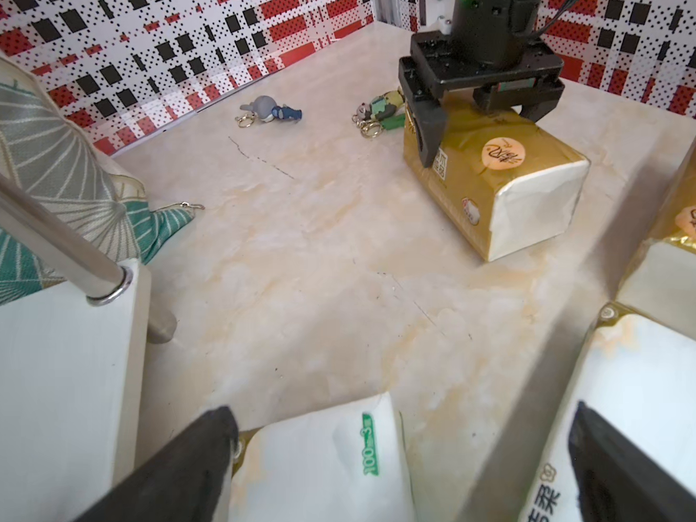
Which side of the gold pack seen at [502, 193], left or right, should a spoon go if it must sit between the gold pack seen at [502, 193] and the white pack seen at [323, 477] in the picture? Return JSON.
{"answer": "left"}

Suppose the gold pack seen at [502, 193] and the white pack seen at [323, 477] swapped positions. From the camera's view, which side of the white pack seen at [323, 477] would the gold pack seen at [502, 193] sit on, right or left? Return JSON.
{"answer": "left"}

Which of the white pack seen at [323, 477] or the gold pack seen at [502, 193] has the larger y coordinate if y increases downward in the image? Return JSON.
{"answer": "the white pack"}

